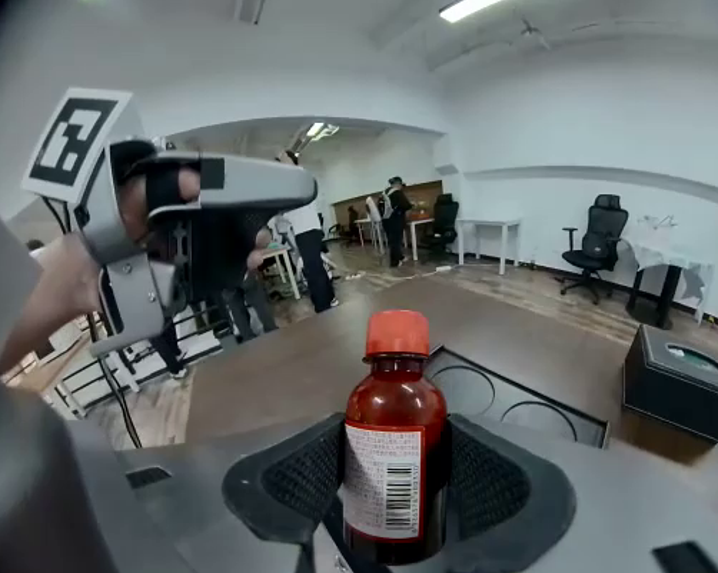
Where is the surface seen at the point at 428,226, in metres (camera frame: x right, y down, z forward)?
(1.369, -1.241, 4.190)

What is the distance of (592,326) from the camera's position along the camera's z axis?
4.225 feet

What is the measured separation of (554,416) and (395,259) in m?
3.892

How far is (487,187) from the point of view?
3.050 meters

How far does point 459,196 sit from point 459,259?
1152 mm

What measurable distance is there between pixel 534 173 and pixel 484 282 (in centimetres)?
176.8

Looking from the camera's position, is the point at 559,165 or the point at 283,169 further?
the point at 559,165

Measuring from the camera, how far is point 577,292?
6.072ft

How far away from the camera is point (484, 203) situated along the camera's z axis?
318.8 cm

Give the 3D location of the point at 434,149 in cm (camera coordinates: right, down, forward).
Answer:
(125.2, -250.2, 344.7)

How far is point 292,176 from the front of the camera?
0.468ft

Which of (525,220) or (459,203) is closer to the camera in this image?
(525,220)

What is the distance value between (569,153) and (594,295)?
1.825m

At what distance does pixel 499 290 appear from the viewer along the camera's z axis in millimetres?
2318

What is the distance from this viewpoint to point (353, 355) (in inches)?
17.28

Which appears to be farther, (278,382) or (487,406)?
(278,382)

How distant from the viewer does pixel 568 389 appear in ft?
0.632

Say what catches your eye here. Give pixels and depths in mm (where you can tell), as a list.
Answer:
- white label [395,450]
- box [547,413]: 160 mm
